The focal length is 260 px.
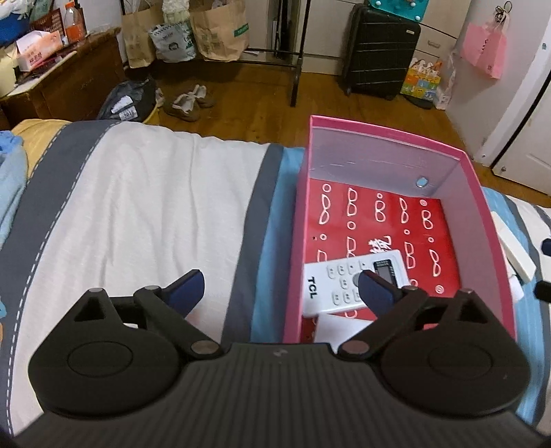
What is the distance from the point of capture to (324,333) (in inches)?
8.09

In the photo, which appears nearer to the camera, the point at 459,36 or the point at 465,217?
the point at 465,217

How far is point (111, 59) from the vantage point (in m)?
0.642

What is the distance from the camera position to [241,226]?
11.92 inches

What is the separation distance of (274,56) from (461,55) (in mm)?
1160

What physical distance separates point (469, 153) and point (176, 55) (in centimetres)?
168.3

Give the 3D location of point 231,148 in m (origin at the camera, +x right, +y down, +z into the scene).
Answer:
(-0.072, -0.100, 0.381)

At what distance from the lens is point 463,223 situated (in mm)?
251

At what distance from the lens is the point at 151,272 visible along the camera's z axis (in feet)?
0.846

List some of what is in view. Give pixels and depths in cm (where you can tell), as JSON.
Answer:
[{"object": "pink box", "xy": [295, 241]}, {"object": "white TCL remote", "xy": [348, 286], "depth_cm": 24.5}, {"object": "bed", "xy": [137, 214], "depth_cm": 29.6}, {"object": "black suitcase", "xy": [378, 51], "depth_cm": 107.0}]

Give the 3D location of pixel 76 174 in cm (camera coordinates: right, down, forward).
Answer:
(-32.6, -6.4, 32.0)

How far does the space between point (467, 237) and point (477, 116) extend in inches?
54.04

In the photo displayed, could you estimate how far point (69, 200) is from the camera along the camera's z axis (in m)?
0.294

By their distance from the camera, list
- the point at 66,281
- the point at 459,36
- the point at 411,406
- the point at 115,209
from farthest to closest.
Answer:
the point at 459,36 → the point at 115,209 → the point at 66,281 → the point at 411,406

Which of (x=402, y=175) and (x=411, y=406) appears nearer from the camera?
(x=411, y=406)

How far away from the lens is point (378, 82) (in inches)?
48.42

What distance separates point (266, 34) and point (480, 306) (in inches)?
64.12

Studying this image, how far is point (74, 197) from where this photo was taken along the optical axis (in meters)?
0.297
